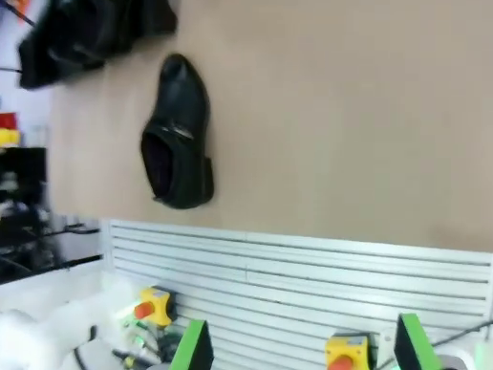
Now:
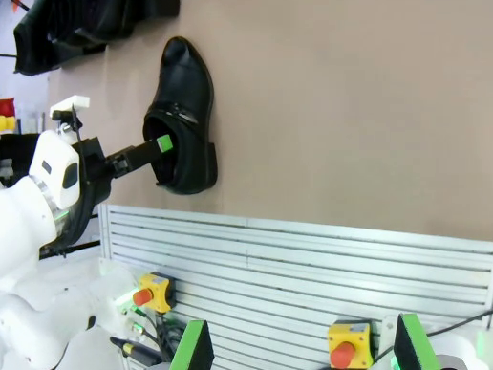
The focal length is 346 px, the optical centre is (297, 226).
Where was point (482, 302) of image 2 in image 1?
[480, 313]
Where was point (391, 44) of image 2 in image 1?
[383, 57]
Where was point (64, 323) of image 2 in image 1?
[65, 335]
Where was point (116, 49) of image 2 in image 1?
[115, 65]
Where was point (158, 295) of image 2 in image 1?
[159, 309]
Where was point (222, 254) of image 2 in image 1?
[221, 268]
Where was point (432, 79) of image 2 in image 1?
[424, 91]
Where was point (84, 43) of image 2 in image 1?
[83, 59]
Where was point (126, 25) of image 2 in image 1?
[125, 41]
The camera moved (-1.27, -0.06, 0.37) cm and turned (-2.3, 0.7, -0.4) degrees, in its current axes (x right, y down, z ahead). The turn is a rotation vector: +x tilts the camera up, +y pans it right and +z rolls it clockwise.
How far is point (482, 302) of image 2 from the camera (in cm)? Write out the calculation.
In image 1: (480, 313)
Lens distortion: too large to triangulate
Estimated depth ~ 53.3 cm
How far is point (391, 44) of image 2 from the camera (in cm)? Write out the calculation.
In image 1: (383, 57)
Lens distortion: too large to triangulate
Estimated depth ~ 40.0 cm
